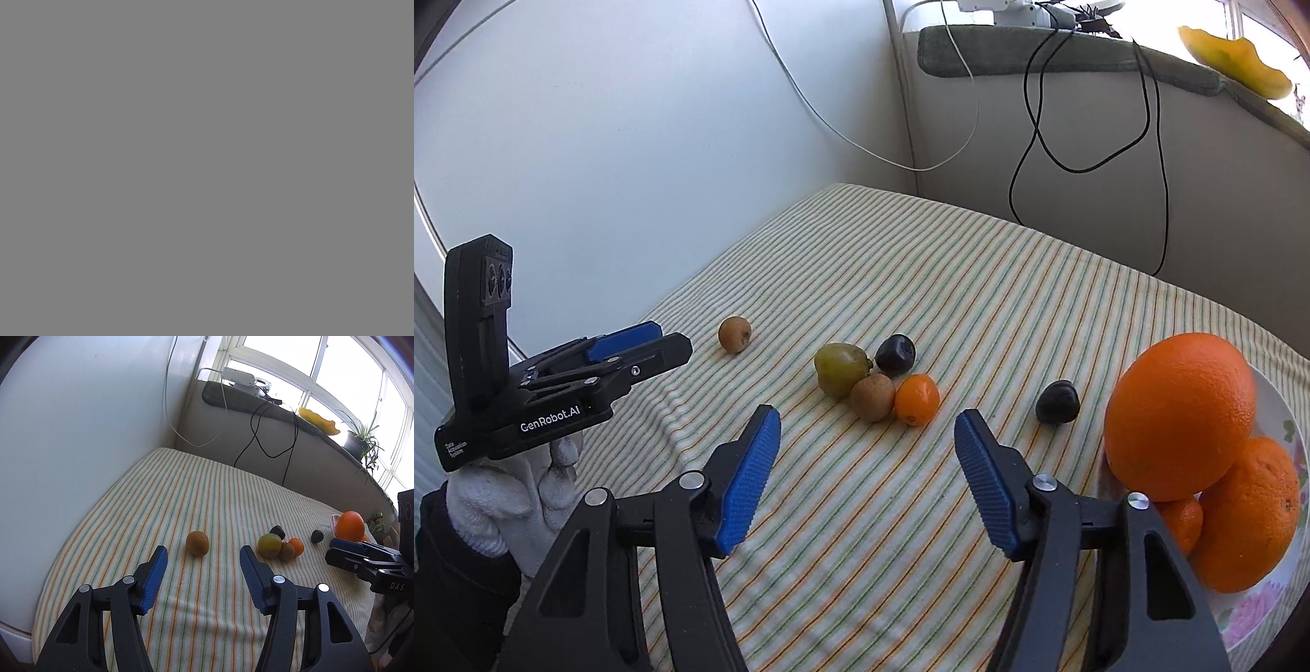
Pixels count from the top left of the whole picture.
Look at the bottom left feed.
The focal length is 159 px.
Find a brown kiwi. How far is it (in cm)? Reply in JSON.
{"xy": [197, 547], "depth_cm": 15.9}
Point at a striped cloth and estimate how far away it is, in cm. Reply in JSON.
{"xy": [197, 491], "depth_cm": 25.6}
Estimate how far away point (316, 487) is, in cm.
54.9
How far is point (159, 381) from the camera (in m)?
0.221
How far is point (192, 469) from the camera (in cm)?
30.6
